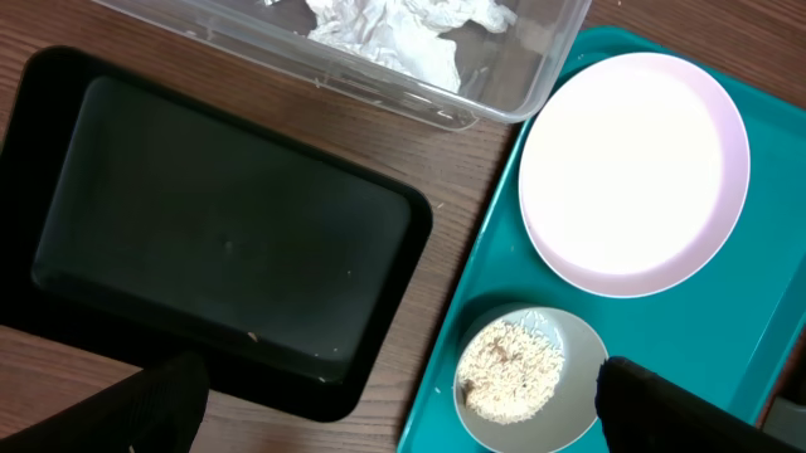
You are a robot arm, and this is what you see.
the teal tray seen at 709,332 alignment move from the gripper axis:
Right 27.4 centimeters and down 17.3 centimeters
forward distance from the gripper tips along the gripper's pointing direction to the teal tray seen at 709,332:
21.5 centimeters
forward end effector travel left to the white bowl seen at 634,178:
24.3 centimeters
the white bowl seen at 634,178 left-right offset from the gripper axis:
Right 18.6 centimeters
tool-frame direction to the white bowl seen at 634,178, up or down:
Down
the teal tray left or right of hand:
Right
